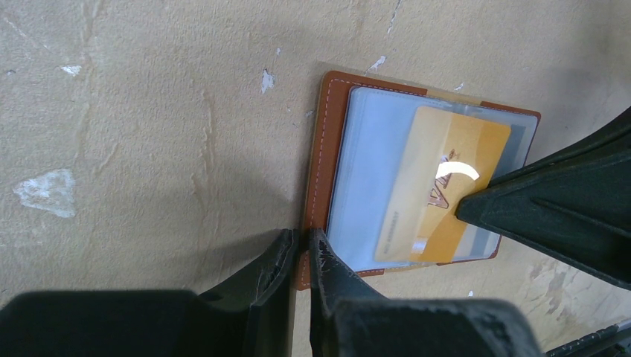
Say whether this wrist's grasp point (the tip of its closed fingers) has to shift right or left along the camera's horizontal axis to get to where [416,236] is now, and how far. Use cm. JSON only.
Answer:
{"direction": "right", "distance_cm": 6.1}

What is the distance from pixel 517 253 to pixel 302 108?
0.217 meters

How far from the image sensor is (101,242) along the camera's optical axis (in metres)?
0.117

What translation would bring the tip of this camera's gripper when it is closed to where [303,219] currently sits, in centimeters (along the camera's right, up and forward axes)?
(0.0, 0.7, 0.3)

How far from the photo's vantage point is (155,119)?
114mm

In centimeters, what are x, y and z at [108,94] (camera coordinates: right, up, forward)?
(-7.1, 2.9, 10.6)

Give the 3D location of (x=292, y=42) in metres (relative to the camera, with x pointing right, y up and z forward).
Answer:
(-0.011, 0.056, 0.128)

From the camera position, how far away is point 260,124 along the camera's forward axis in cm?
13.1

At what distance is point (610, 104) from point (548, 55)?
9.8 centimetres

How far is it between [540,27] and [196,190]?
21.3cm

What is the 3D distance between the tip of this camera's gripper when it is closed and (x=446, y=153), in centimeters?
8.5

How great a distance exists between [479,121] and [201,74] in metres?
0.139

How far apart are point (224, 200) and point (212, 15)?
7.0 centimetres

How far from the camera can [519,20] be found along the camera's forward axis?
0.178 meters

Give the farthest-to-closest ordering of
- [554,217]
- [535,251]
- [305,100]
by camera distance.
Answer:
1. [535,251]
2. [554,217]
3. [305,100]

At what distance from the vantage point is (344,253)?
0.162 m

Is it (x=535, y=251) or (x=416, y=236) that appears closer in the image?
(x=416, y=236)

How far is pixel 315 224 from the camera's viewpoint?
0.504 ft

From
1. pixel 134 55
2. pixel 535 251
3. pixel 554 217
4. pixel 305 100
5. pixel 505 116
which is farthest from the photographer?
pixel 535 251

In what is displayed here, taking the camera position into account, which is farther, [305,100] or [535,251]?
[535,251]

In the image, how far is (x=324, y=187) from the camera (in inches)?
5.89

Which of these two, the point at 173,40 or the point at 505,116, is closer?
the point at 173,40

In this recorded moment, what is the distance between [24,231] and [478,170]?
20.1 cm

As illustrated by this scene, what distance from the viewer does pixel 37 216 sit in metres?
0.107

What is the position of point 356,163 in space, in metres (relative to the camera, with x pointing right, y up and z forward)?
(0.017, 0.008, 0.150)

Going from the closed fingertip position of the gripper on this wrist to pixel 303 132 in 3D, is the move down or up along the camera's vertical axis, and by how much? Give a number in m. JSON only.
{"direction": "up", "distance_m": 0.046}

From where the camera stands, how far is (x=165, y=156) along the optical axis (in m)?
0.119
